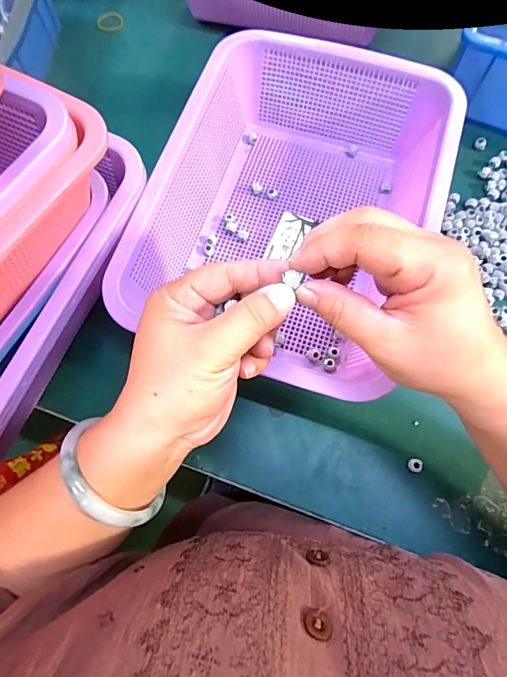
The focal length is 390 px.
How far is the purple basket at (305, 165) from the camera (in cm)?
34.3
